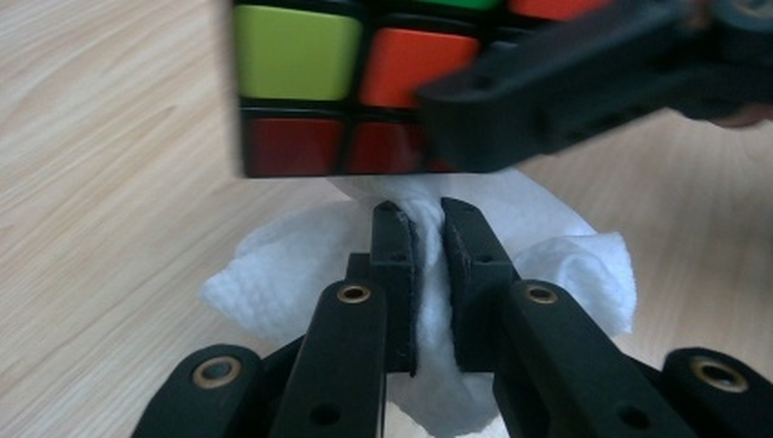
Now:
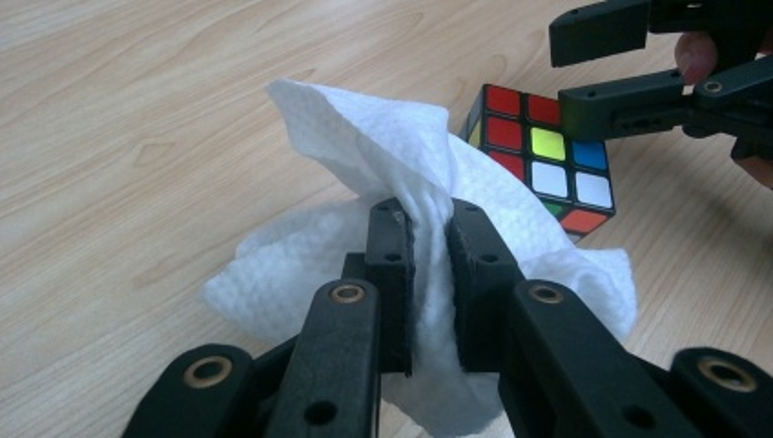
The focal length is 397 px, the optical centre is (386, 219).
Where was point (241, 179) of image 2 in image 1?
[96, 253]
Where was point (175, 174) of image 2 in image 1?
[14, 264]
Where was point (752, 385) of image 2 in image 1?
on the gripper
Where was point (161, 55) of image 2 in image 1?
out of view
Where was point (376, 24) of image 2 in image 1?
hidden
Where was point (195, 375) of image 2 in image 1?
on the gripper
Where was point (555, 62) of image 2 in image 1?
moved
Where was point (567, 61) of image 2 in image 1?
moved
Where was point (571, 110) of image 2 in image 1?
moved
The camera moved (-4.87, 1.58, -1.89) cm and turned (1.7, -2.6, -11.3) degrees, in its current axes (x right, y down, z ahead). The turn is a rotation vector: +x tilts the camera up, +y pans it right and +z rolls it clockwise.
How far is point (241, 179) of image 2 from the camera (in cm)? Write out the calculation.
Same point in image 1: (96, 253)
Lens distortion: small
With the camera's turn undone = (96, 253) rotated by (-1.7, 2.6, 11.3) degrees = (120, 209)
Parallax in x = 120 - 241 = -121 px
Pixels from centre = 120 - 386 = -266 px
Depth = (focal length · move right - pixels from centre · move ahead) / parallax = (397 · (-4.87) - (-266) · (-1.89)) / (-121) = (-1933.39 - 502.74) / (-121) = -2436.13 / (-121) = 20.1 cm
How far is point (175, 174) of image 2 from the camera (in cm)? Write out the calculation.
Same point in image 1: (14, 264)
Lens distortion: small
With the camera's turn undone = (14, 264) rotated by (-1.7, 2.6, 11.3) degrees = (43, 205)
Parallax in x = 43 - 175 = -132 px
Pixels from centre = 43 - 386 = -343 px
Depth = (focal length · move right - pixels from centre · move ahead) / parallax = (397 · (-4.87) - (-343) · (-1.89)) / (-132) = (-1933.39 - 648.27) / (-132) = -2581.66 / (-132) = 19.6 cm
